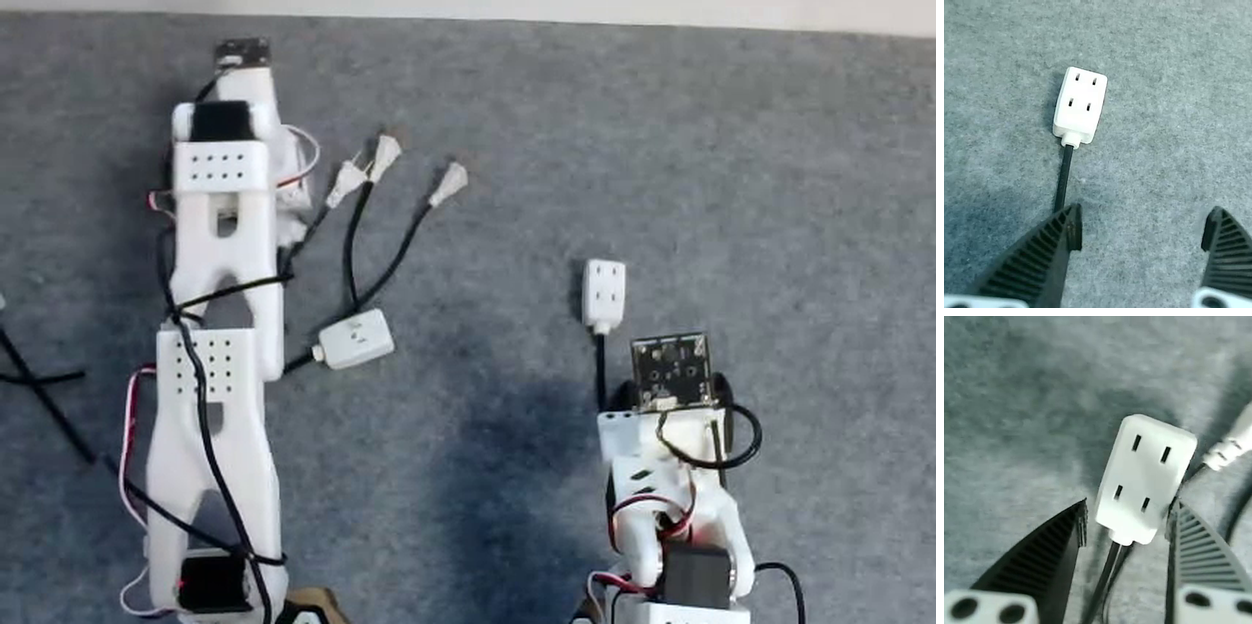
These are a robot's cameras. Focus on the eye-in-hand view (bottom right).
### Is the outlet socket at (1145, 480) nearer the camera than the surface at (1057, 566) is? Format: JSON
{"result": false}

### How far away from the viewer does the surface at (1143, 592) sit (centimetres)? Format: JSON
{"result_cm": 15.9}

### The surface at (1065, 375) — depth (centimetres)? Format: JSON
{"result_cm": 13.7}

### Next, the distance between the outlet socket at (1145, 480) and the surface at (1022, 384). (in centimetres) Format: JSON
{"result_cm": 7.5}

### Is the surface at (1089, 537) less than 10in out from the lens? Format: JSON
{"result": true}

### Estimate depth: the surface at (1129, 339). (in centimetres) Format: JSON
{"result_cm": 12.9}

